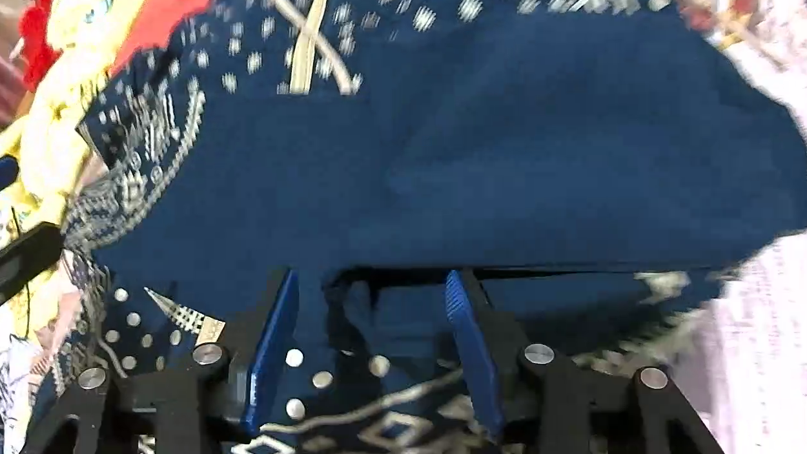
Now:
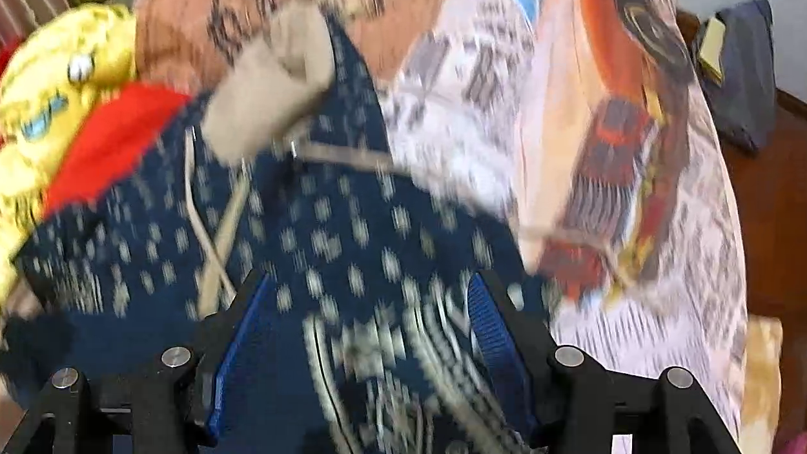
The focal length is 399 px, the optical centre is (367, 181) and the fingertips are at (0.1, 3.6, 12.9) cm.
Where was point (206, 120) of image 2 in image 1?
out of view
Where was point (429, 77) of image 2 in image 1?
out of view
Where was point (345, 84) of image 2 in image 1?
out of view
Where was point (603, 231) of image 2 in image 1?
out of view
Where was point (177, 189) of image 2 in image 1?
out of view
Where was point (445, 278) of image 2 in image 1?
out of view
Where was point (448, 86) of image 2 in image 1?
out of view
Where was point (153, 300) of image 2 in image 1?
[234, 96]
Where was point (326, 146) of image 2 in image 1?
out of view
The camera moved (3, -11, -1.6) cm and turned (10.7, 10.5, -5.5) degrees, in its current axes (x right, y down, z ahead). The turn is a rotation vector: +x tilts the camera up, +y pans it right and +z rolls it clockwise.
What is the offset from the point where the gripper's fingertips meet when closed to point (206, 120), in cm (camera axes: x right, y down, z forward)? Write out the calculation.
Match in image 1: out of view, so can't triangulate
Depth by eye ≈ 32.5 cm
Right of the camera ≈ -14.0 cm
Down from the camera ≈ -5.3 cm
Offset = (right, down, depth) - fingertips = (-14.0, -5.3, 32.5) - (0.1, 3.6, 12.9) = (-14.1, -8.9, 19.6) cm
Would closing now pinch that exact spot? no
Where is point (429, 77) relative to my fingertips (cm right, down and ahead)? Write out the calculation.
Match in image 1: out of view, so can't triangulate
Depth by eye ≈ 34.8 cm
Right of the camera ≈ 5.6 cm
Down from the camera ≈ -9.4 cm
Offset = (right, down, depth) - fingertips = (5.6, -9.4, 34.8) - (0.1, 3.6, 12.9) = (5.5, -13.0, 21.9) cm
Would closing now pinch that exact spot? no
